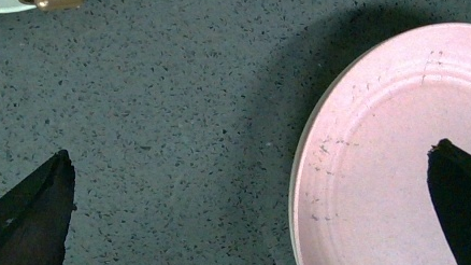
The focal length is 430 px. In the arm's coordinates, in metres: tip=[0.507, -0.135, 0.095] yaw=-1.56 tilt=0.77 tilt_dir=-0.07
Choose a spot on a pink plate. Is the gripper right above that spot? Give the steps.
Pink plate: pixel (370, 205)
Going straight down, the gripper lands at: (195, 169)
Gap right in the image ≈ 0.112 m
Gap up in the image ≈ -0.020 m
Image right, in the arm's axes = (cos(yaw), sin(yaw)) = (cos(-1.56), sin(-1.56)) = (0.011, -1.000)
Image up, in the arm's axes = (-sin(yaw), cos(yaw)) = (1.000, 0.011)
Move = gap right × image right + gap up × image up = 0.112 × (0.011, -1.000) + (-0.020) × (1.000, 0.011) = (-0.019, -0.112) m
Goal = tip + move = (0.507, -0.135) + (-0.019, -0.112) = (0.488, -0.247) m
Length of the move = √((-0.019)² + (-0.112)²) = 0.114 m
Lined up (within 0.02 m)? 0.114 ≥ 0.02, so no
